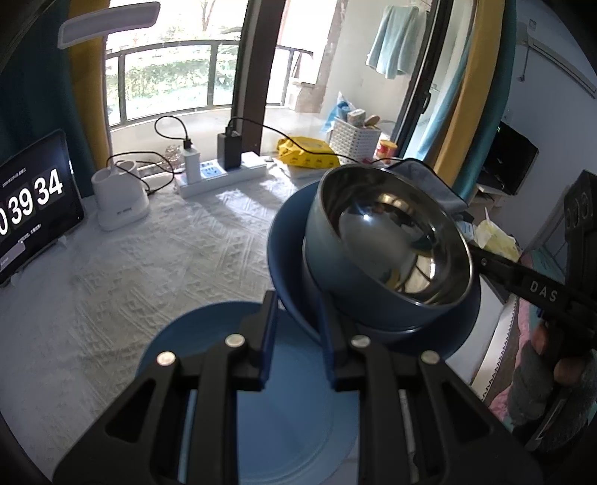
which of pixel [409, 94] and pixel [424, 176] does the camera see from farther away Pixel [409, 94], I'd say.
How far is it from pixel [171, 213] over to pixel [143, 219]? ~0.052 m
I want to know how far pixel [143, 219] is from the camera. Around 0.315 m.
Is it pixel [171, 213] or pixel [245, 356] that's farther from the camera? Pixel [171, 213] is farther.
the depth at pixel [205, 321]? About 0.203 m.
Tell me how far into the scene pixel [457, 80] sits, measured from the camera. It's roughly 0.719 m from the lens.
